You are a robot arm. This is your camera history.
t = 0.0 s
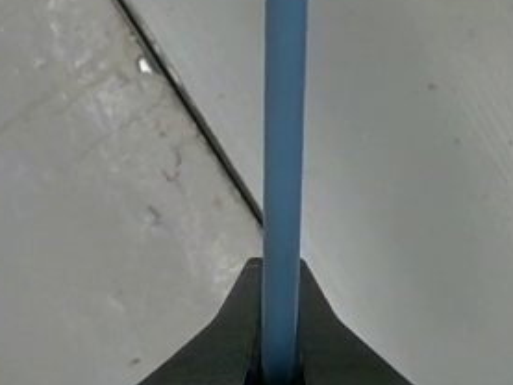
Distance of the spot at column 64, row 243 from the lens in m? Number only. 0.423
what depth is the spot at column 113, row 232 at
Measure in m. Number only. 0.418
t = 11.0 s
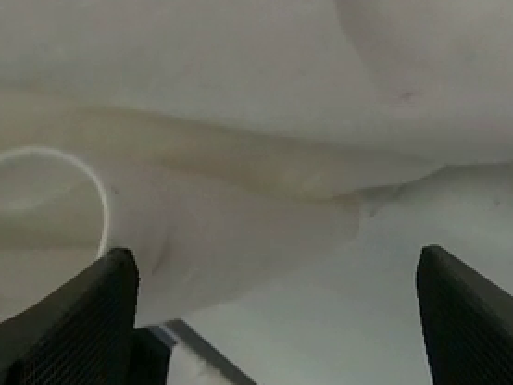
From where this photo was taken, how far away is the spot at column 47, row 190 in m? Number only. 0.174
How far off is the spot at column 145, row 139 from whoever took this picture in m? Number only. 0.193
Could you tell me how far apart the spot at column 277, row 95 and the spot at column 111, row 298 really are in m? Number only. 0.081
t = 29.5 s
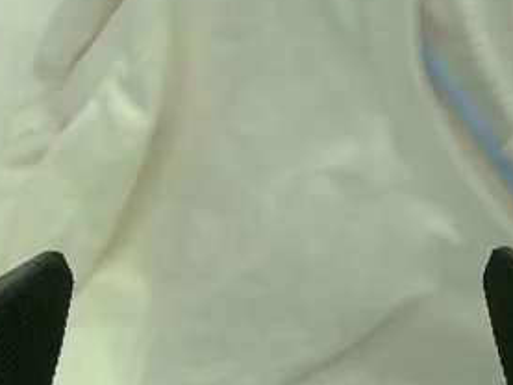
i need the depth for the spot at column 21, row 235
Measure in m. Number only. 0.391
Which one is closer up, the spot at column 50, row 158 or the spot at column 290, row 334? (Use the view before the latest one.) spot at column 50, row 158
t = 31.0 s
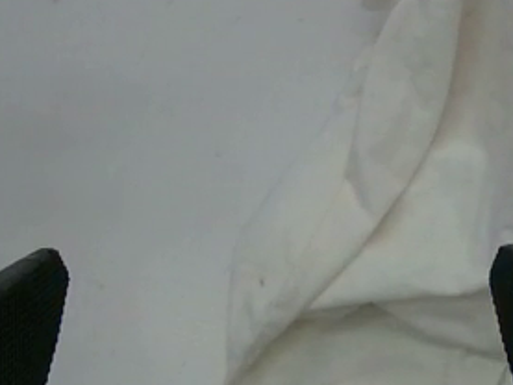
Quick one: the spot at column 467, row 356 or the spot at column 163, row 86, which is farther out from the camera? spot at column 163, row 86
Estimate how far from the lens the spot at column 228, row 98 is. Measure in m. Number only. 0.598
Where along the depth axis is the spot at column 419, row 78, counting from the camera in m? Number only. 0.428
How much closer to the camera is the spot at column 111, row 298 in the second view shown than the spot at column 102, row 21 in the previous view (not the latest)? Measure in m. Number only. 0.263
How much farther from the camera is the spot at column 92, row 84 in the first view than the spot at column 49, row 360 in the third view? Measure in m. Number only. 0.279
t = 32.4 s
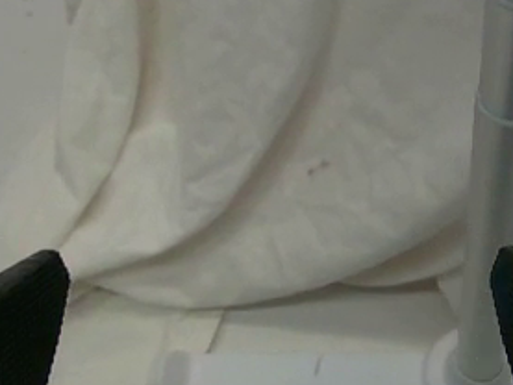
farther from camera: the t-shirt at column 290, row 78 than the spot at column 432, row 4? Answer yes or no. Yes.
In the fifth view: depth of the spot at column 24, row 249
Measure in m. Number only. 0.471
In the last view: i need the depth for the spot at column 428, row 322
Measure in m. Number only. 0.448
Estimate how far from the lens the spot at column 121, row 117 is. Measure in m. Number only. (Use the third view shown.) 0.367
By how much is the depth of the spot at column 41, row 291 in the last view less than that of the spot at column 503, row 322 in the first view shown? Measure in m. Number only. 0.252
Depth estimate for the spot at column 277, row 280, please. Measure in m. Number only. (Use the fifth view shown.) 0.432
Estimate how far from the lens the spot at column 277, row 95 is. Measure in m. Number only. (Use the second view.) 0.192
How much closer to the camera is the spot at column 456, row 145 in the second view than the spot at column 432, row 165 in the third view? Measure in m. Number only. 0.053
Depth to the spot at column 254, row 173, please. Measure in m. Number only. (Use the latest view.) 0.420
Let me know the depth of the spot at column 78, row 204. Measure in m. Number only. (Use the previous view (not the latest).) 0.600
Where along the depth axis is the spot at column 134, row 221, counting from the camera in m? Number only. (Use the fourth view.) 0.574
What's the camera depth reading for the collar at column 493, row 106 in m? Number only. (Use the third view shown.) 0.254
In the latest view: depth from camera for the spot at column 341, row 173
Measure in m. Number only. 0.395
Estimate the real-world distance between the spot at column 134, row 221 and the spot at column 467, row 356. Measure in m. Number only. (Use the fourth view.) 0.270
